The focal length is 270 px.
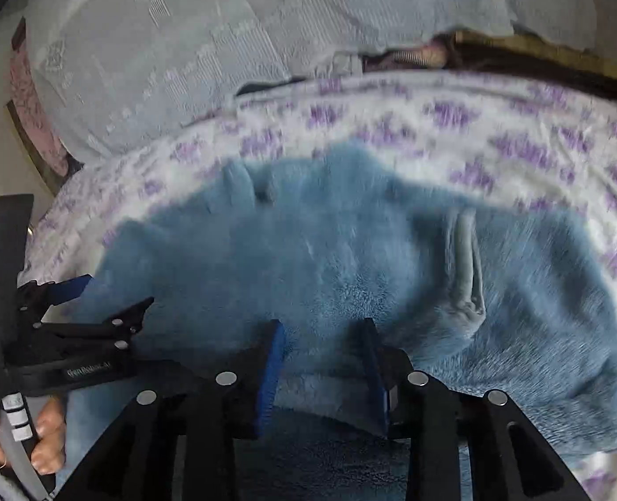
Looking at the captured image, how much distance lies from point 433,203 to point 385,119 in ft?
0.55

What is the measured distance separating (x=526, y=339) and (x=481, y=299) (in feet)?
0.09

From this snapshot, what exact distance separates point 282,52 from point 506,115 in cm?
43.9

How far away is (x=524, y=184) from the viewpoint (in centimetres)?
16.4

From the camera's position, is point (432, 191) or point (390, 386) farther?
point (432, 191)

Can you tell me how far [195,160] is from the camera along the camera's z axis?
37.9cm

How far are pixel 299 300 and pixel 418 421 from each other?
7.8cm

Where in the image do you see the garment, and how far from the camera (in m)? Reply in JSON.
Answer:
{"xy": [365, 260], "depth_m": 0.126}

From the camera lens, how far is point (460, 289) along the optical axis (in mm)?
101

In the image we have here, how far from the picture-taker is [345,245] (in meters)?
0.14

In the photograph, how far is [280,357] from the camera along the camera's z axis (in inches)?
3.89

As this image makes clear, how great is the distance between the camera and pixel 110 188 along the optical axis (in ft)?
1.51

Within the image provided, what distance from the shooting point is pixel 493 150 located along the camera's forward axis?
0.20 m

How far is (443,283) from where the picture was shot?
0.11m

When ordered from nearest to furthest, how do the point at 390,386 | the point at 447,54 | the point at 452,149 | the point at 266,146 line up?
1. the point at 390,386
2. the point at 452,149
3. the point at 266,146
4. the point at 447,54

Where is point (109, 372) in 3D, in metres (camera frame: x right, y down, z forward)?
(-0.107, 0.063, 0.104)

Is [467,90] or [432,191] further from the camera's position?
[467,90]

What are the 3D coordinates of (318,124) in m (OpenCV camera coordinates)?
(0.011, -0.158, 0.315)
